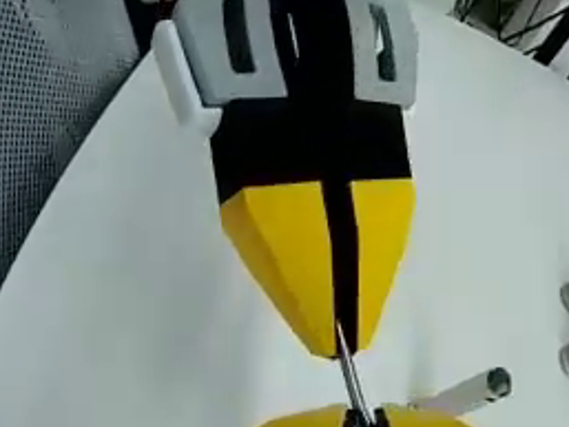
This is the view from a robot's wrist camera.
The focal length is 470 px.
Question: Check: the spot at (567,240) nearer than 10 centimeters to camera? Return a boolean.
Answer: false

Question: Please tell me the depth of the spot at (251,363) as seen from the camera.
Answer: ~20.4 centimeters

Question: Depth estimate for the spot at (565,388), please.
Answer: ~23.6 centimeters

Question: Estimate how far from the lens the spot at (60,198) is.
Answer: ~22.2 centimeters

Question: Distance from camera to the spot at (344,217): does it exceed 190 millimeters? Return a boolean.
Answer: false

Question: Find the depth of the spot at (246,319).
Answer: ~21.6 centimeters

